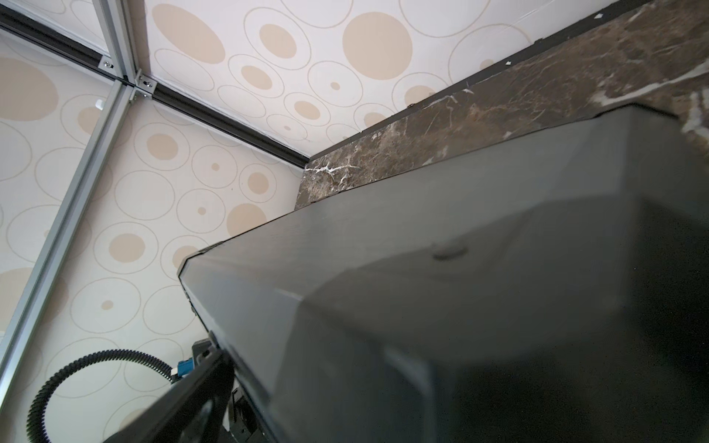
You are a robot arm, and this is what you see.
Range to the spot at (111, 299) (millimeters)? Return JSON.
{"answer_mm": 517}
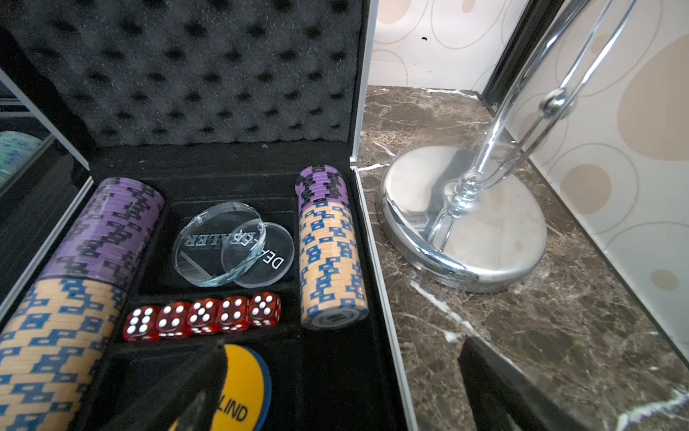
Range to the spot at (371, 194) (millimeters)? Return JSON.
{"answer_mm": 239}
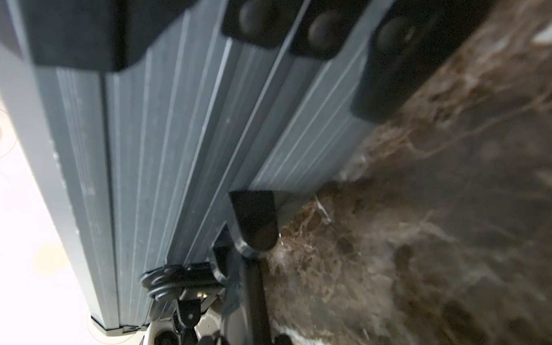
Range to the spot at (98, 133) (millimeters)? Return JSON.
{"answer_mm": 55}
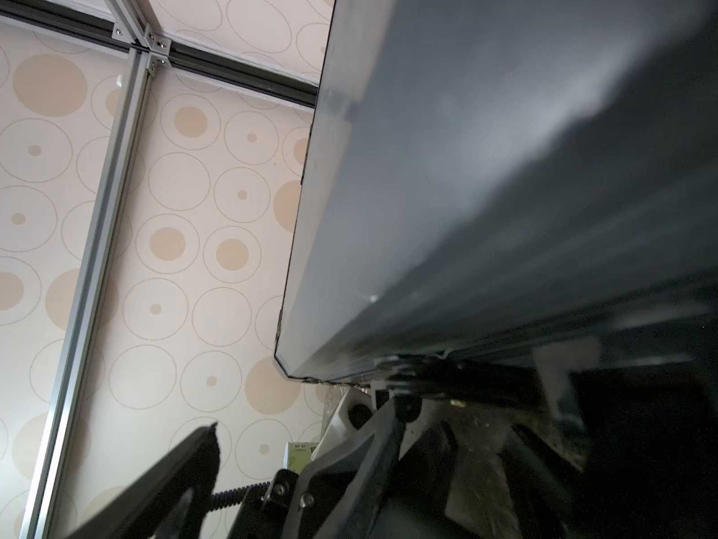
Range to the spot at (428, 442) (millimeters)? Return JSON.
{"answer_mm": 127}
